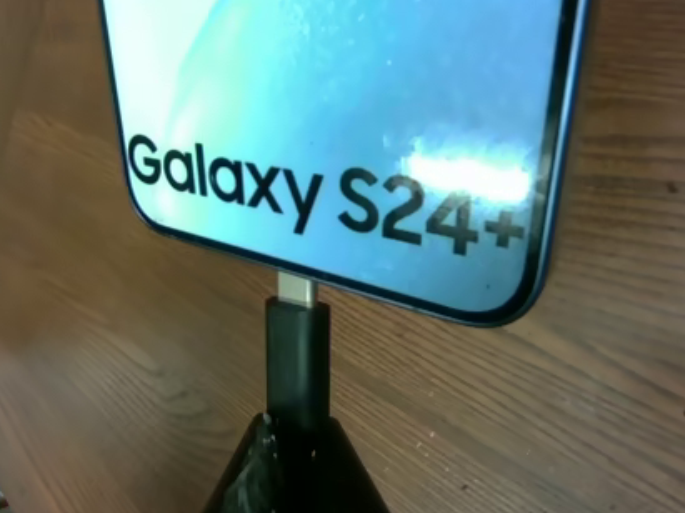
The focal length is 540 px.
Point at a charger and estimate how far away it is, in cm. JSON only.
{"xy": [297, 347], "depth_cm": 8.5}
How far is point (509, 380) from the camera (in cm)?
28.4
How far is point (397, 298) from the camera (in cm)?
7.4
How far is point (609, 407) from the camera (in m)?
0.25
